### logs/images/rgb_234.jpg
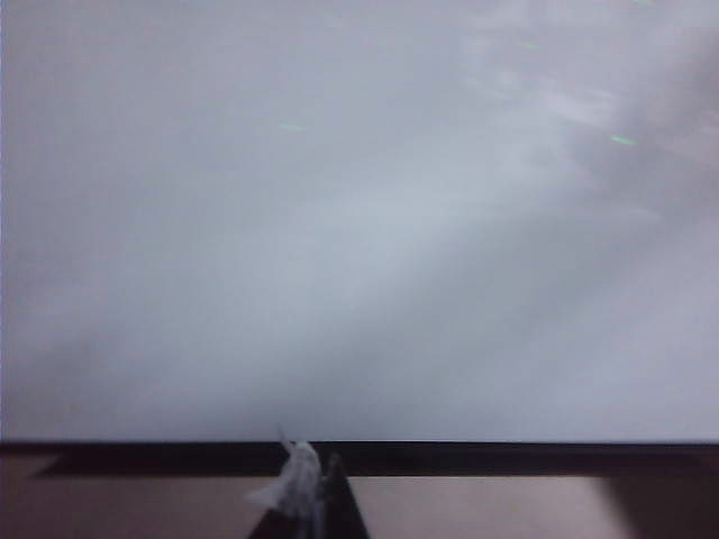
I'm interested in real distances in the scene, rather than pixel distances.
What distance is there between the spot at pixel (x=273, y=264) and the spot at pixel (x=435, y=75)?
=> 18.3 cm
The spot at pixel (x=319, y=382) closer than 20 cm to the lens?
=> No
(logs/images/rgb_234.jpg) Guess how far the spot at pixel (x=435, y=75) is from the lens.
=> 34.7 cm
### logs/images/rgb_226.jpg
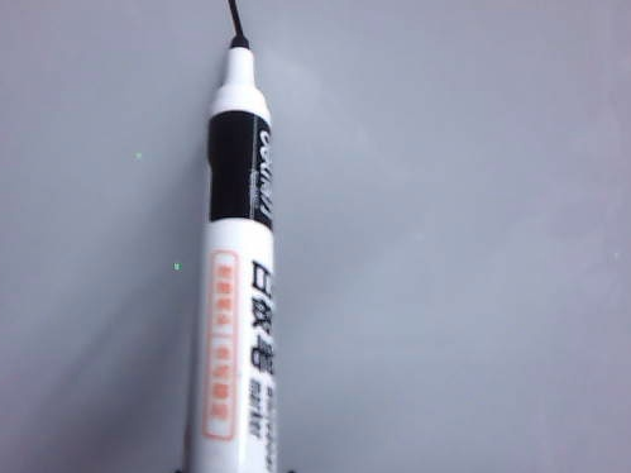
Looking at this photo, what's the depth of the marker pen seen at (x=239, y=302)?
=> 9.5 cm
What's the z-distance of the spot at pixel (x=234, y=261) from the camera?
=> 9.8 cm
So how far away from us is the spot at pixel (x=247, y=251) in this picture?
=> 10.1 cm
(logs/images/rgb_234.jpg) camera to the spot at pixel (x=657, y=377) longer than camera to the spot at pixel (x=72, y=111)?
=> Yes
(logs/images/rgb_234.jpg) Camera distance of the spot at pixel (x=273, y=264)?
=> 40.1 cm
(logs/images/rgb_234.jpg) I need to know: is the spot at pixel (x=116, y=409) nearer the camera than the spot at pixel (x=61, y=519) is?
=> No
